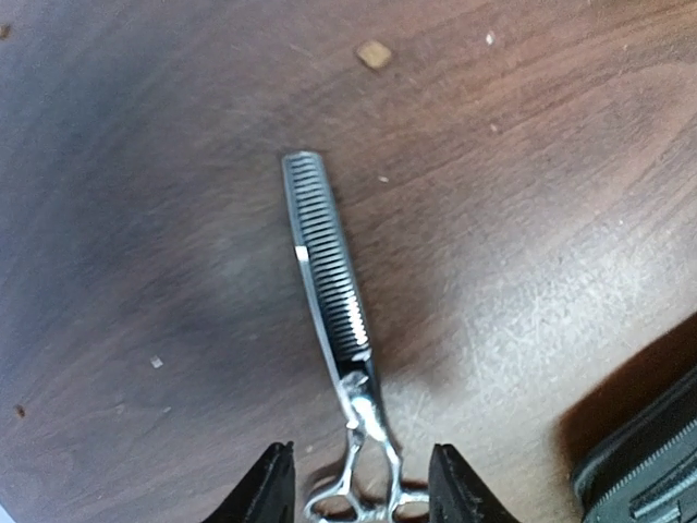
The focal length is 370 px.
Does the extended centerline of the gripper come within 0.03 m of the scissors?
Nope
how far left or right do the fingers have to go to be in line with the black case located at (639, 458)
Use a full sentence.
To line the gripper up with the black case, it needs to move 0.093 m right.
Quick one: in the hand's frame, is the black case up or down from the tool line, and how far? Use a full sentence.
On the wrist cam picture, the black case is away from where the fingers aim, vertically, by 0.005 m down.
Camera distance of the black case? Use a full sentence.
The camera is separated from the black case by 0.086 m.
